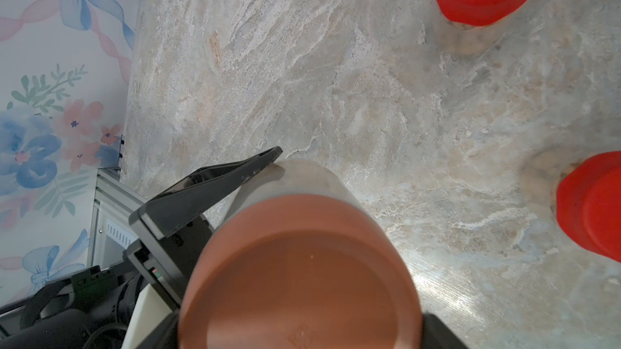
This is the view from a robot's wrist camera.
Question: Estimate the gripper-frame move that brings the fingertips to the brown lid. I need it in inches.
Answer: left by 0.1 inches / up by 0.4 inches / back by 0.2 inches

